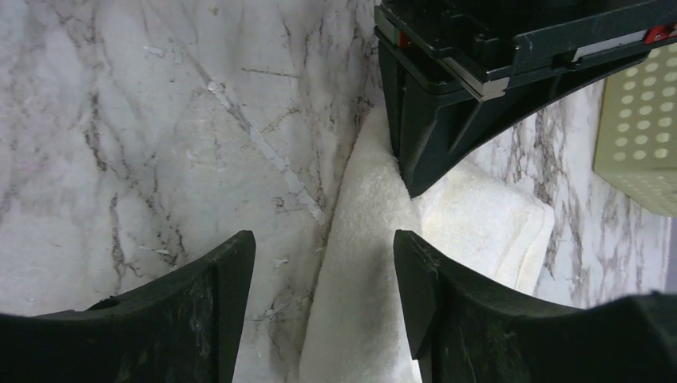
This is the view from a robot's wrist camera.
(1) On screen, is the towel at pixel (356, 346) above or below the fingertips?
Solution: below
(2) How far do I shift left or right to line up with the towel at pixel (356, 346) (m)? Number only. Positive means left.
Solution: -0.014
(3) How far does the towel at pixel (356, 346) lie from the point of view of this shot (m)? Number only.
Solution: 0.164
